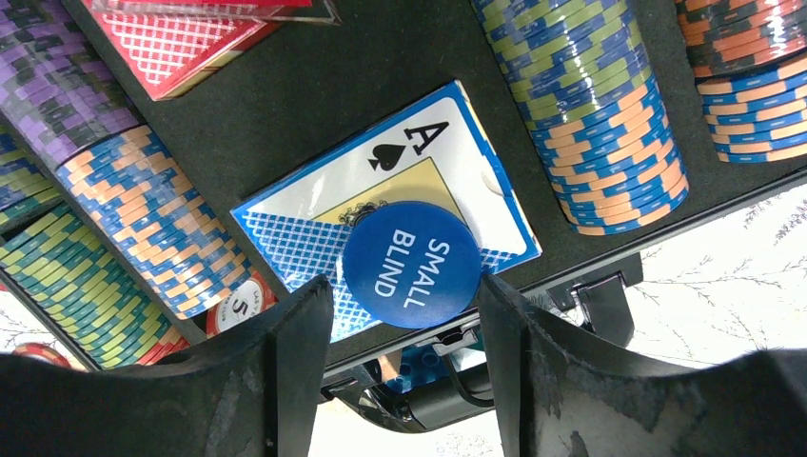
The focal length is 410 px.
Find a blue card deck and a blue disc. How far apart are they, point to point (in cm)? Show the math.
Blue card deck: at (428, 157), depth ≈ 13.2 cm
Blue disc: at (411, 264), depth ≈ 13.8 cm
Offset in the image plane ≈ 3.5 cm
Depth offset = 13.8 − 13.2 = 0.6 cm
Distance = √(offset in the image plane² + depth offset²) = √(3.5² + 0.6²) = 3.6 cm
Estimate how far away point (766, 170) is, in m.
0.134
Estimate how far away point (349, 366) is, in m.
0.180
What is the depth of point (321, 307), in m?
0.129
